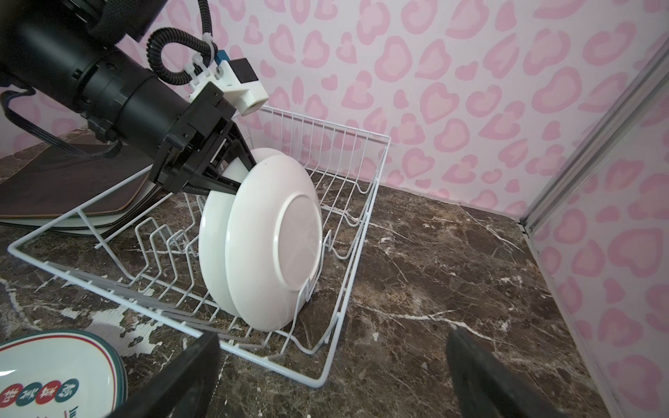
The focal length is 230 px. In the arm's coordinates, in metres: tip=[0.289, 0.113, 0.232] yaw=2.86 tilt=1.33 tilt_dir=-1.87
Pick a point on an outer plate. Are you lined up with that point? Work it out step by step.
Outer plate: at (275, 239)
Going straight down, the gripper lands: below the image
Gap right in the image ≈ -0.049 m
Gap up in the image ≈ 0.130 m
Image right, in the arm's axes = (cos(yaw), sin(yaw)) = (cos(2.86), sin(2.86)) = (-0.961, 0.278)
Image up, in the arm's axes = (-sin(yaw), cos(yaw)) = (-0.278, -0.961)
Move = gap right × image right + gap up × image up = -0.049 × (-0.961, 0.278) + 0.130 × (-0.278, -0.961) = (0.011, -0.139) m
New position = tip + move = (0.289, 0.113) + (0.011, -0.139) = (0.300, -0.026) m
Length of the move = √(0.011² + (-0.139)²) = 0.139 m
Lined up (within 0.02 m)? 0.139 ≥ 0.02, so no
